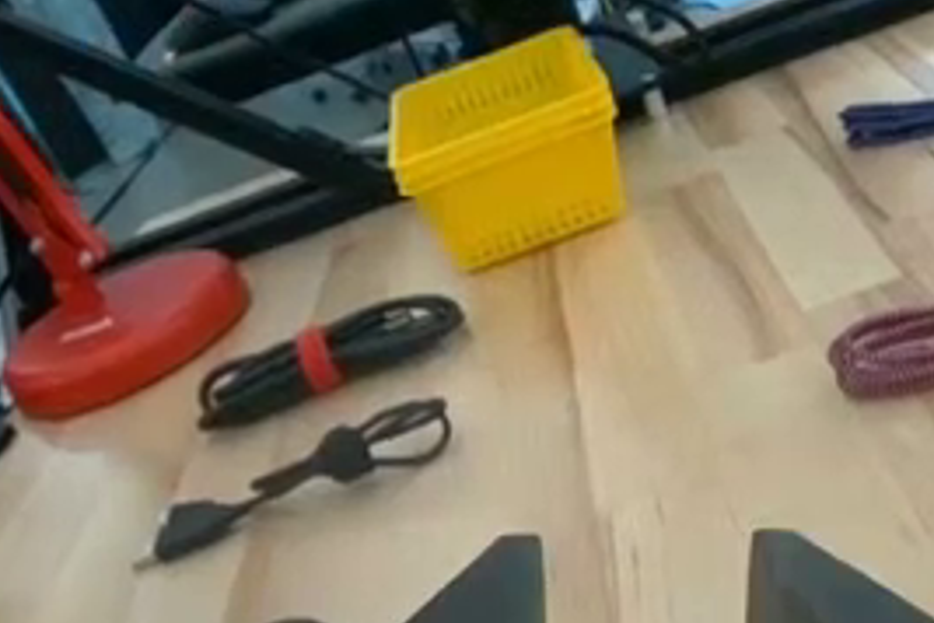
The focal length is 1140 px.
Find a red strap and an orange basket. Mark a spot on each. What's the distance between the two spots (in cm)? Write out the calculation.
Red strap: pixel (320, 362), depth: about 51.7 cm
Orange basket: pixel (512, 134), depth: about 54.3 cm
Difference in the image plane: about 13.9 cm
Depth difference = 54.3 - 51.7 = 2.6 cm
Distance = sqrt(difference in the image plane^2 + depth difference^2) = sqrt(13.9^2 + 2.6^2) = 14.1 cm
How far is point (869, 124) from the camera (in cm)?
56.2
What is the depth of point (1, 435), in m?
0.617
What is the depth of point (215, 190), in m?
0.823
